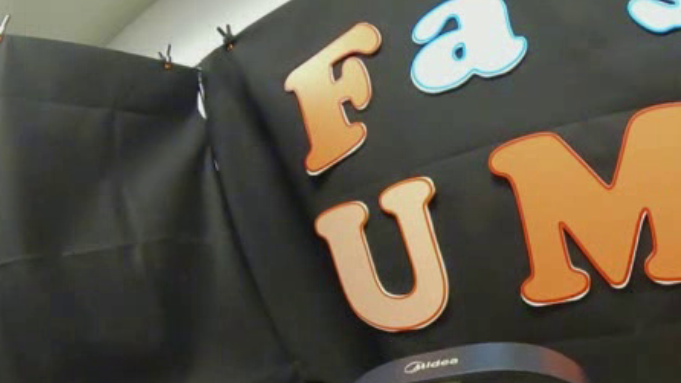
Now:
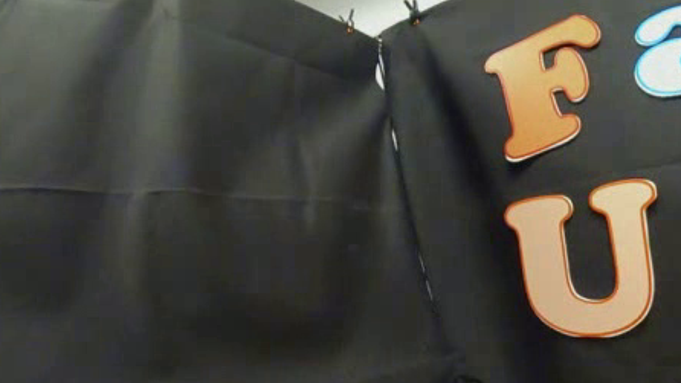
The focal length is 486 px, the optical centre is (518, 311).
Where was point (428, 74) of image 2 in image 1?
[241, 97]
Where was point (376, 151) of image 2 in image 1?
[198, 183]
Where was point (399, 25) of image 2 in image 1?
[215, 52]
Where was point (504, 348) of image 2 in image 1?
[344, 348]
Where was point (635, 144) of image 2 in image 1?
[416, 142]
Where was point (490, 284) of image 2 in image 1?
[320, 290]
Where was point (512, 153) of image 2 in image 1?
[311, 167]
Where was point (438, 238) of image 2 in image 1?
[264, 255]
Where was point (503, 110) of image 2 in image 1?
[301, 126]
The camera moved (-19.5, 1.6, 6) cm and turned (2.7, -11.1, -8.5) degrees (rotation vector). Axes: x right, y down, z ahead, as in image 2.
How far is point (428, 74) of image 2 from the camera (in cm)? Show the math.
Same point in image 1: (241, 97)
Lens distortion: too large to triangulate
Depth ≈ 112.0 cm
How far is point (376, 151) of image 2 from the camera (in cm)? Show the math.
Same point in image 1: (198, 183)
Lens distortion: too large to triangulate
Depth ≈ 108.8 cm
